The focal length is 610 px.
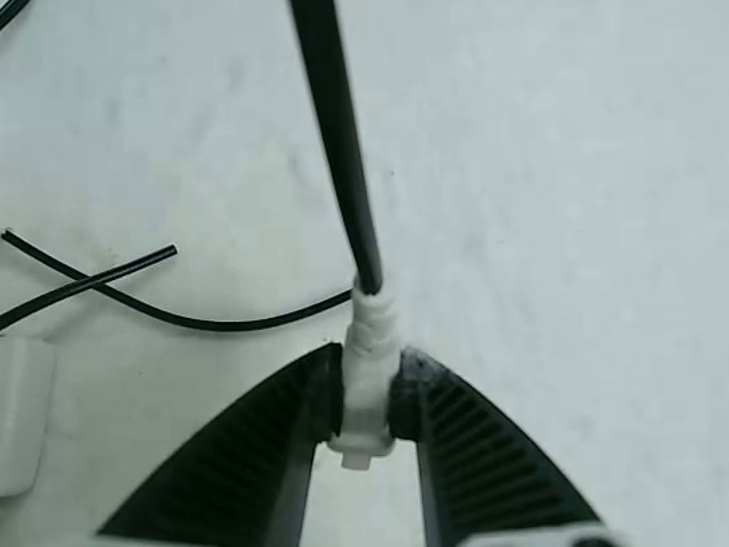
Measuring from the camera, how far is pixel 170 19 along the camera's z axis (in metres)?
0.243

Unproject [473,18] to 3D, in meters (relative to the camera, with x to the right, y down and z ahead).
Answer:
(0.042, -0.098, 0.235)

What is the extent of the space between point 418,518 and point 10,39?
0.236 metres

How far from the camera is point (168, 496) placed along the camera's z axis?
8.9 centimetres

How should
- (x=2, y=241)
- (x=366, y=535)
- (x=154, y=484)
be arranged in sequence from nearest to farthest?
(x=154, y=484), (x=366, y=535), (x=2, y=241)

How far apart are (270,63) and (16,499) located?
0.574 feet

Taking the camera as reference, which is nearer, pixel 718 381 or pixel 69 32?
pixel 718 381

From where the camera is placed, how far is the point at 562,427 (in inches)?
7.76

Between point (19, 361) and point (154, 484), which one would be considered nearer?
point (154, 484)

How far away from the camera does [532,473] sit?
9.3 cm

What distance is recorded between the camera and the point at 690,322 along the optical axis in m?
0.204

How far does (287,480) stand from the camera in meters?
0.095

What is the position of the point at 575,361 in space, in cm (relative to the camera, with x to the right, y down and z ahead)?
(7.1, 2.9, 20.2)

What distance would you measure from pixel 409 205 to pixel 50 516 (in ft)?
0.515

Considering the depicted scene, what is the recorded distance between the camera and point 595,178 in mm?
217

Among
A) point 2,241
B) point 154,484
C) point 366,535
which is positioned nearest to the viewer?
point 154,484

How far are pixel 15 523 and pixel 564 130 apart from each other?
0.753 ft

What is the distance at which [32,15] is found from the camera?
24.6 cm

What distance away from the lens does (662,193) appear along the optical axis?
0.704ft

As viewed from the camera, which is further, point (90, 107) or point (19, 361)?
point (90, 107)

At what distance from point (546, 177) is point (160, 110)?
0.145 m

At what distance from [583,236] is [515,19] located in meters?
0.089

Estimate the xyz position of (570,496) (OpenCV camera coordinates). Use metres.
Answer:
(0.030, 0.033, 0.088)
